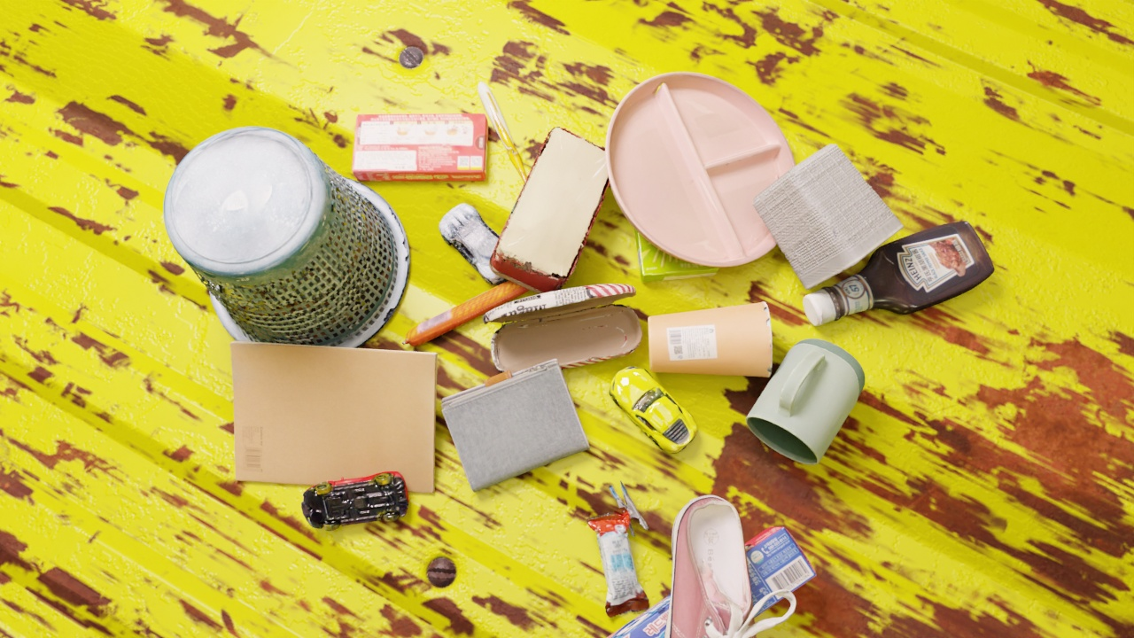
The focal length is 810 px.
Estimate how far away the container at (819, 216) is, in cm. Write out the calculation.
Edges: (780, 248), (868, 183)
Actual size ≈ 11.5 cm
Size in the image = √((868 − 780)² + (248 − 183)²) = 109 px
Depth = focal length × actual size / size in the image = 810 × 11.5 / 109 = 85.5 cm
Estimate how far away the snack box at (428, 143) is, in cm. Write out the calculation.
Edges: (353, 146), (486, 146)
Actual size ≈ 15.4 cm
Size in the image = 486 − 353 = 133 px
Depth = focal length × actual size / size in the image = 810 × 15.4 / 133 = 93.8 cm
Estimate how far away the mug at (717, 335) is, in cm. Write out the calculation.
Edges: (648, 343), (772, 339)
Actual size ≈ 12.9 cm
Size in the image = √((772 − 648)² + (343 − 339)²) = 124 px
Depth = focal length × actual size / size in the image = 810 × 12.9 / 124 = 84.3 cm
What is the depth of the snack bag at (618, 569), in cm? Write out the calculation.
Edges: (608, 513), (629, 611)
Actual size ≈ 9.9 cm
Size in the image = √((629 − 608)² + (611 − 513)²) = 100 px
Depth = focal length × actual size / size in the image = 810 × 9.9 / 100 = 80.2 cm
